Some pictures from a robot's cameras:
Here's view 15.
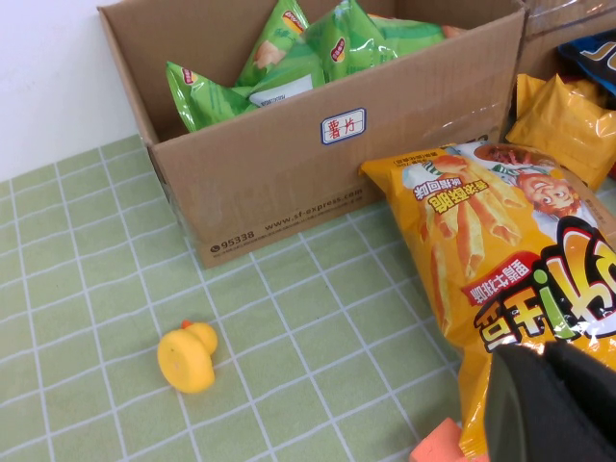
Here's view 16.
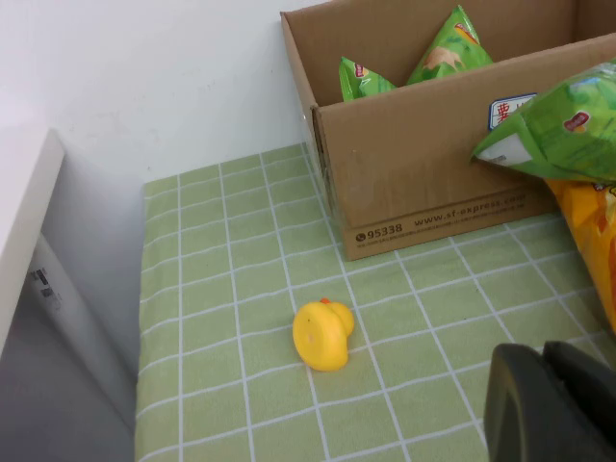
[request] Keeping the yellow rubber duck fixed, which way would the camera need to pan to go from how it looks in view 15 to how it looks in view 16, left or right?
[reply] Left.
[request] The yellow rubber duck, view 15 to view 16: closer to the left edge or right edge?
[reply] Right edge.
